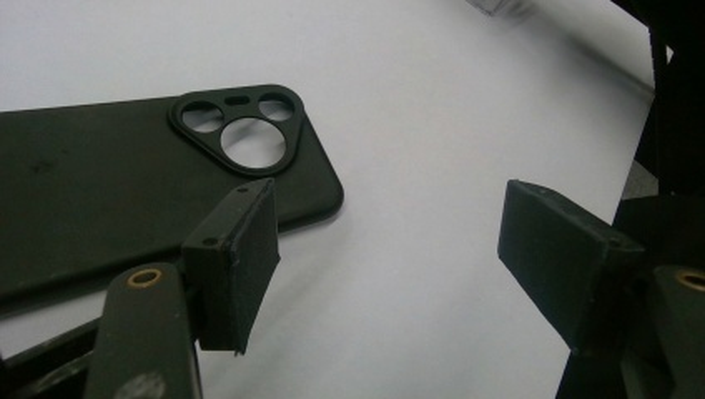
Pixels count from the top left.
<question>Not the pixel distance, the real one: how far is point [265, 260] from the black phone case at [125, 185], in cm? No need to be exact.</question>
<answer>8 cm</answer>
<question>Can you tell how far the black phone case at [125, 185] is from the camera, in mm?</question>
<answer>138 mm</answer>
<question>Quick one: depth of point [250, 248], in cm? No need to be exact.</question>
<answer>8 cm</answer>
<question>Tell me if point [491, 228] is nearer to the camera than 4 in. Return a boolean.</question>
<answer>False</answer>
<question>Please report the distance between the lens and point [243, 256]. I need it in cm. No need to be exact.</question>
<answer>8 cm</answer>
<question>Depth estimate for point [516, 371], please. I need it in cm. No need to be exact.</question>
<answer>16 cm</answer>
